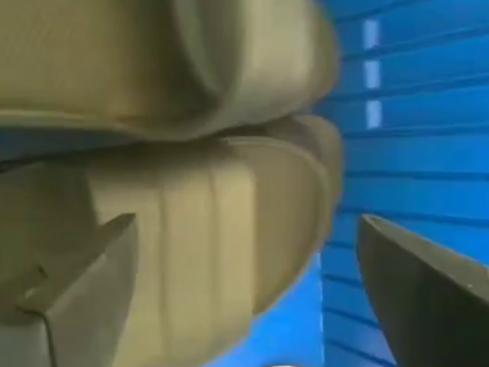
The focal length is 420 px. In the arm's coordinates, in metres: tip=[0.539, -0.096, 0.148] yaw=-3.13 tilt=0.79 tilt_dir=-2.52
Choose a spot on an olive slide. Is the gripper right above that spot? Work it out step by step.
Olive slide: pixel (184, 240)
Spot straight below the gripper: (136, 231)
Gap right in the image ~ 0.023 m
Gap up in the image ~ -0.005 m
Image right, in the arm's axes = (cos(yaw), sin(yaw)) = (cos(-3.13), sin(-3.13)) = (-1.000, -0.012)
Image up, in the arm's axes = (-sin(yaw), cos(yaw)) = (0.012, -1.000)
Move = gap right * image right + gap up * image up = 0.023 * (-1.000, -0.012) + (-0.005) * (0.012, -1.000) = (-0.023, 0.005) m
Goal = tip + move = (0.539, -0.096) + (-0.023, 0.005) = (0.516, -0.091) m
Length of the move = sqrt((-0.023)**2 + 0.005**2) = 0.024 m
Lined up (within 0.02 m)? 0.024 >= 0.02, so no
